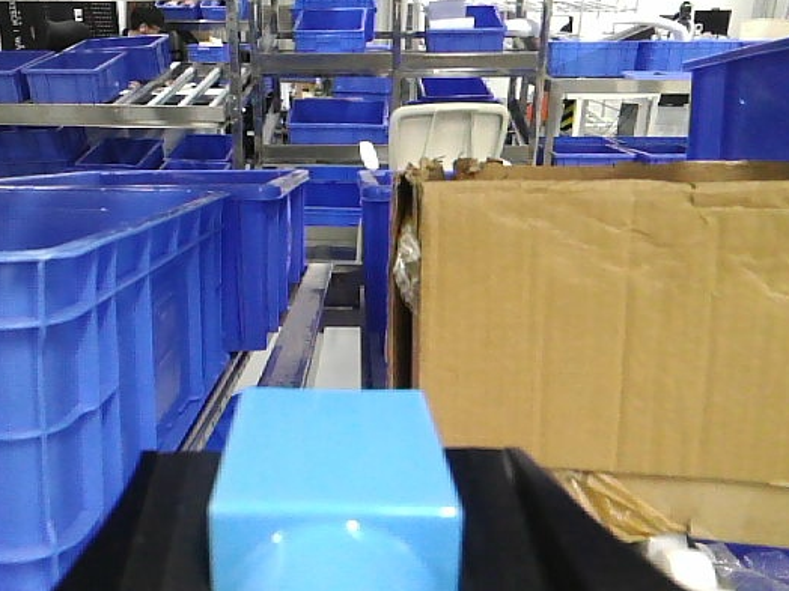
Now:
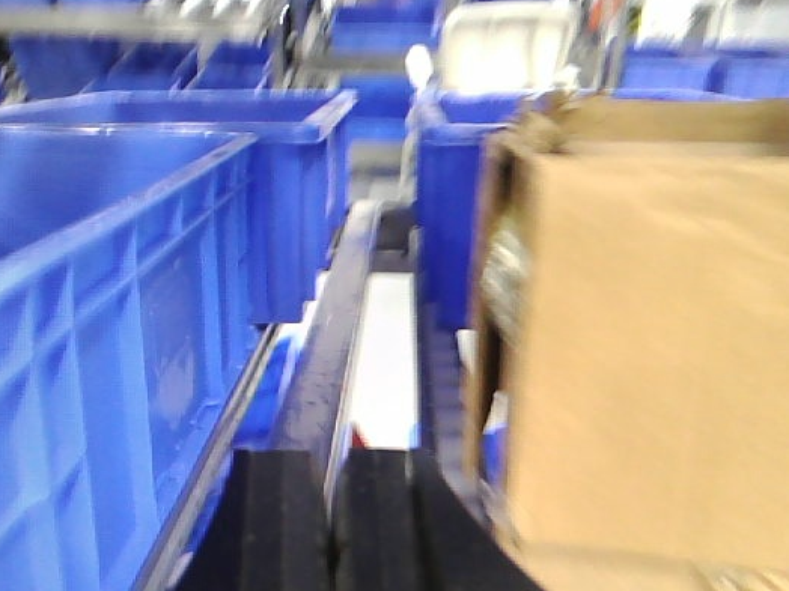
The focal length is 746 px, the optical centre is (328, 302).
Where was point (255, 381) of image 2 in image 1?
[226, 396]
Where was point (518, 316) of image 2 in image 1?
[418, 291]
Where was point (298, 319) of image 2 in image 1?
[263, 347]
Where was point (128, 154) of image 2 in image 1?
[122, 205]
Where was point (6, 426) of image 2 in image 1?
[75, 350]
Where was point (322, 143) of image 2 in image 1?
[283, 200]
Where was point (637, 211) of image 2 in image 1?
[489, 216]
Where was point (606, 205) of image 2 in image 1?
[469, 213]
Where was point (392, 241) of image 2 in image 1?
[344, 300]
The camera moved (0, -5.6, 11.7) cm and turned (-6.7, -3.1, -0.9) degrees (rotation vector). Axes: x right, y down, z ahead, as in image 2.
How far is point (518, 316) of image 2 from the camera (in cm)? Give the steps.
In image 1: (418, 291)
Lens distortion: small
With the camera's turn undone = (418, 291) rotated by (6.7, 3.1, 0.9) degrees = (461, 204)
Parallax in y = 204 - 316 = -112 px
Pixels from centre = 204 - 302 = -98 px
Depth = (focal length * move down - pixels from centre * move ahead) / parallax = (746 * (-5.6) - (-98) * 11.7) / (-112) = (-4177.6 - (-1146.6)) / (-112) = -3031 / (-112) = 27.1 cm
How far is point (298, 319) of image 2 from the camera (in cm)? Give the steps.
In image 1: (263, 347)
Lens distortion: small
With the camera's turn undone = (263, 347) rotated by (6.7, 3.1, 0.9) degrees = (304, 259)
Parallax in y = 259 - 319 = -60 px
Pixels from centre = 259 - 302 = -43 px
Depth = (focal length * move down - pixels from centre * move ahead) / parallax = (746 * (-5.6) - (-43) * 11.7) / (-60) = (-4177.6 - (-503.1)) / (-60) = -3674.5 / (-60) = 61.2 cm
